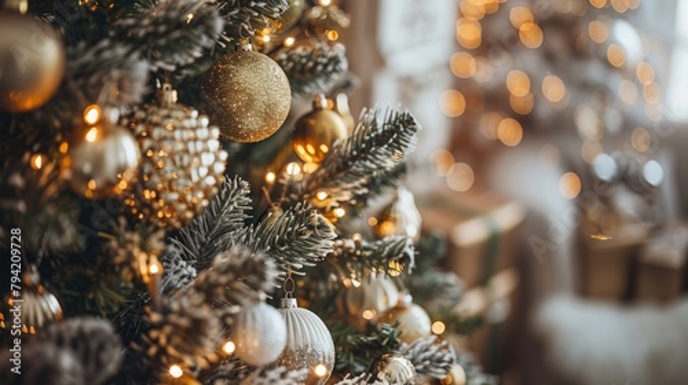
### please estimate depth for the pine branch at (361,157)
0.806 m.

